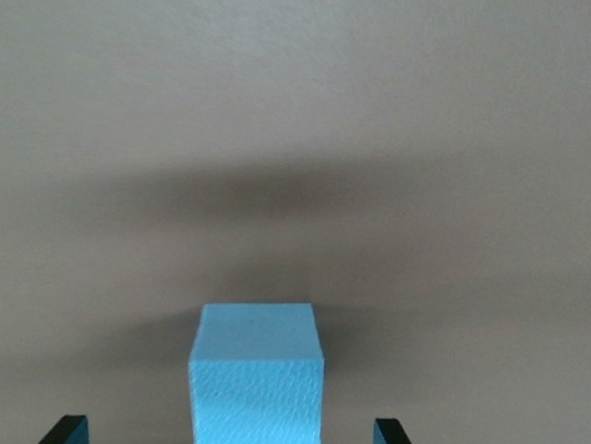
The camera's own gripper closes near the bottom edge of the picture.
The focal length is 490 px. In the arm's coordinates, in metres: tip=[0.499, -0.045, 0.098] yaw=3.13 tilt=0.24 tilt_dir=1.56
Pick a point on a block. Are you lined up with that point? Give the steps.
Block: at (256, 403)
Spot straight below the gripper: (239, 346)
Error right in the image ≈ 0.007 m
Error up in the image ≈ -0.025 m
Image right, in the arm's axes = (cos(yaw), sin(yaw)) = (cos(3.13), sin(3.13)) = (-1.000, 0.012)
Image up, in the arm's axes = (-sin(yaw), cos(yaw)) = (-0.012, -1.000)
Move = error right · image right + error up · image up = 0.007 · (-1.000, 0.012) + (-0.025) · (-0.012, -1.000) = (-0.007, 0.025) m
New position = tip + move = (0.499, -0.045) + (-0.007, 0.025) = (0.492, -0.020) m
Distance to move = √((-0.007)² + 0.025²) = 0.026 m
Lined up (within 0.02 m)? 0.026 ≥ 0.02, so no
